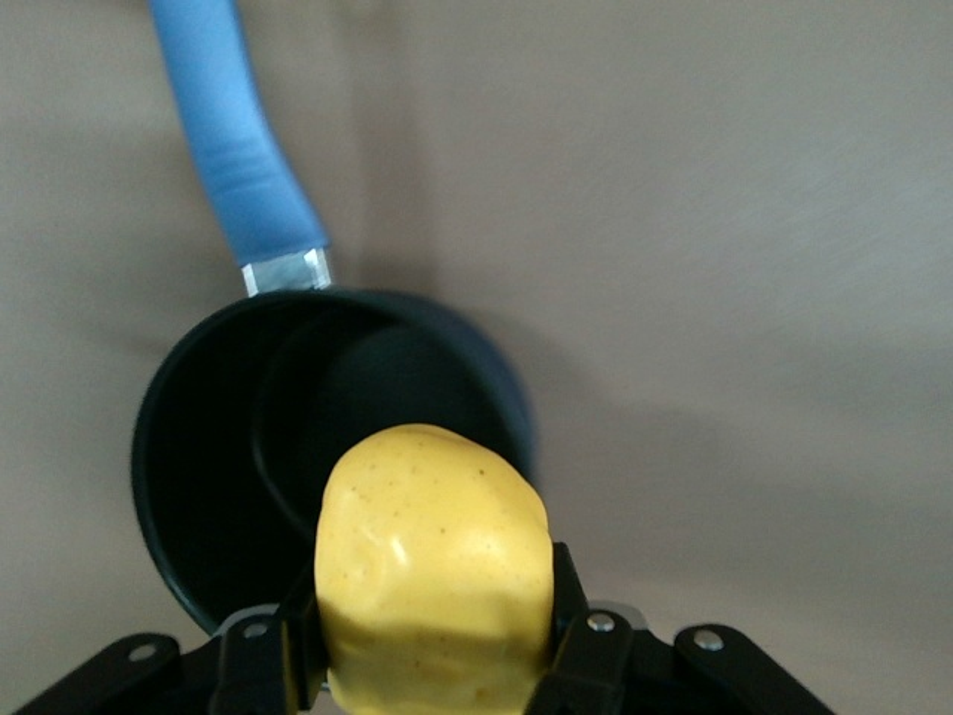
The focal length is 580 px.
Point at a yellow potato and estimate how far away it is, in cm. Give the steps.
Location: (435, 551)
Edges: (316, 569), (551, 569)
Size in pixels = 551 - 316 = 235 px
Real size: about 5.3 cm
Distance from the camera = focal length * real size / size in pixels = 580 * 5.3 / 235 = 13.1 cm
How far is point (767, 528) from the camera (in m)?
0.287
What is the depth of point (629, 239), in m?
0.276
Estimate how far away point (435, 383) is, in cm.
29.6
